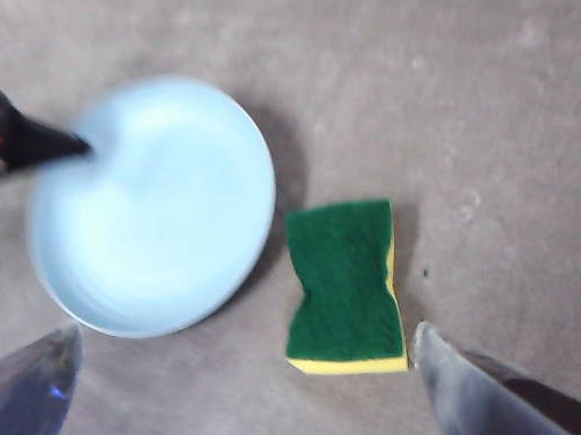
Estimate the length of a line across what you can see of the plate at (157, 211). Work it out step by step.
True size ≈ 20.4 cm
Edge pixels: (71, 317), (236, 103)
Size in the image = √((236 - 71)² + (317 - 103)²) = 270 px
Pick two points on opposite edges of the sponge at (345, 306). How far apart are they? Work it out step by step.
True size ≈ 10.3 cm
Edge pixels: (341, 203), (348, 373)
Size in the image = √((348 - 341)² + (373 - 203)²) = 170 px
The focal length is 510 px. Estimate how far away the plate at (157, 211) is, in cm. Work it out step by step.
Depth = focal length × true size / size in the image = 510 × 20.4 / 270 = 38.5 cm
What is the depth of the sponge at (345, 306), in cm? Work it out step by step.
Depth = focal length × true size / size in the image = 510 × 10.3 / 170 = 30.9 cm
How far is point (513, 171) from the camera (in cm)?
32.3
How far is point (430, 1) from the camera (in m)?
0.40
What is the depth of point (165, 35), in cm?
51.9
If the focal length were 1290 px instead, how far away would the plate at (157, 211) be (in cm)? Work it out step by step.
Depth = focal length × true size / size in the image = 1290 × 20.4 / 270 = 97.5 cm
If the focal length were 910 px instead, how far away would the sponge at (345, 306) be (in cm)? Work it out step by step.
Depth = focal length × true size / size in the image = 910 × 10.3 / 170 = 55.1 cm
